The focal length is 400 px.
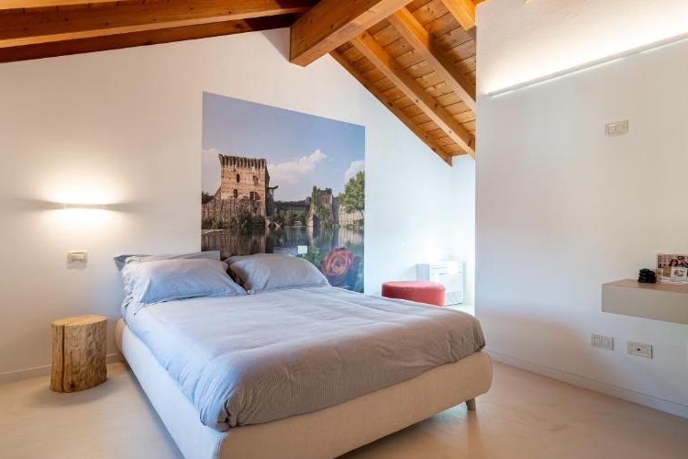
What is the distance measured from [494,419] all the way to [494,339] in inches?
47.3

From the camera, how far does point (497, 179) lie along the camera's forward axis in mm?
3570

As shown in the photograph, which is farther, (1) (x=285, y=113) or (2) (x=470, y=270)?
(2) (x=470, y=270)

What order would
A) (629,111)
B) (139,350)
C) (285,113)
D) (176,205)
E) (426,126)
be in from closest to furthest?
(139,350)
(629,111)
(176,205)
(285,113)
(426,126)

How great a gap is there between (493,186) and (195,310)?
2.64 meters

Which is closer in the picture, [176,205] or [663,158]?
[663,158]

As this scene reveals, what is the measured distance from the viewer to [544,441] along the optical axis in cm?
225

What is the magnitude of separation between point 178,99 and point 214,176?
0.74 meters

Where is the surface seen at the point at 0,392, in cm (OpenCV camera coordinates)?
(-230, 109, 246)

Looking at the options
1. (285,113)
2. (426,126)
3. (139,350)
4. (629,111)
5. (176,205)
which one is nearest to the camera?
(139,350)

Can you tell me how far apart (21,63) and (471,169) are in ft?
16.9

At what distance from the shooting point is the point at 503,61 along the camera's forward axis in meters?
3.51

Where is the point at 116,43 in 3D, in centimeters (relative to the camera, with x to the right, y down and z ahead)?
(-187, -152, 305)

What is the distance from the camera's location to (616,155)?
2918mm

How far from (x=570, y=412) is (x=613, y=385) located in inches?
21.0

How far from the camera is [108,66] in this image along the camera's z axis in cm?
303

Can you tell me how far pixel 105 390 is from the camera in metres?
2.58

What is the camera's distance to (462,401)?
2432mm

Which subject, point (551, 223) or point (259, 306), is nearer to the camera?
point (259, 306)

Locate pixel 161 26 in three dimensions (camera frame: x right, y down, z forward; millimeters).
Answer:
(-1371, -1521, 2831)

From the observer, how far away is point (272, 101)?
401 centimetres

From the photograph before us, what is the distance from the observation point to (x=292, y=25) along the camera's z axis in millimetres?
4079

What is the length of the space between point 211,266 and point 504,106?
278cm
